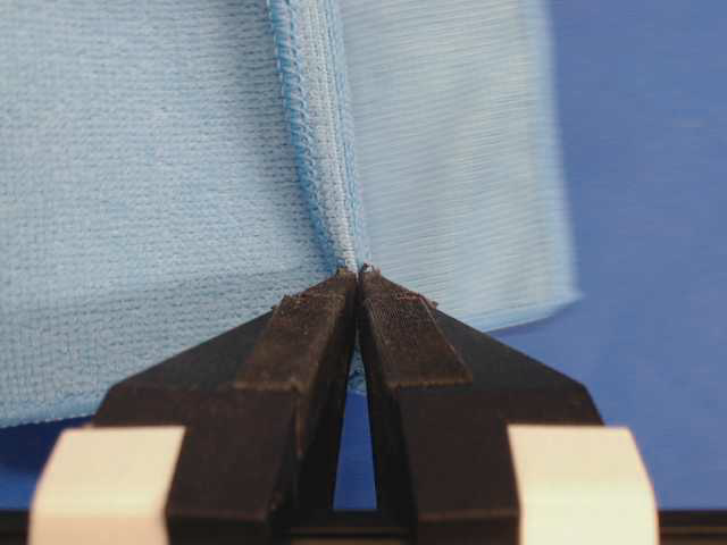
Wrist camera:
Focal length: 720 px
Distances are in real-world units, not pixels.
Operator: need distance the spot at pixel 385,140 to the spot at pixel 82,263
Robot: approx. 7.1 cm
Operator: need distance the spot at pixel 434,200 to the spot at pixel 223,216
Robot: approx. 4.9 cm
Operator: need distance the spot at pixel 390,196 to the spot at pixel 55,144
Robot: approx. 7.2 cm
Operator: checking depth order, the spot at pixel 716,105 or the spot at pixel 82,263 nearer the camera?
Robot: the spot at pixel 82,263
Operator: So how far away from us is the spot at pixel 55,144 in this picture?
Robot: approx. 14.7 cm
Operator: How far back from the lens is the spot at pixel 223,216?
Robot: approx. 14.9 cm
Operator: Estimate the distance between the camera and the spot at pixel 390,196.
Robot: approx. 16.5 cm
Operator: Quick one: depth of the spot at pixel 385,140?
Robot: approx. 16.6 cm
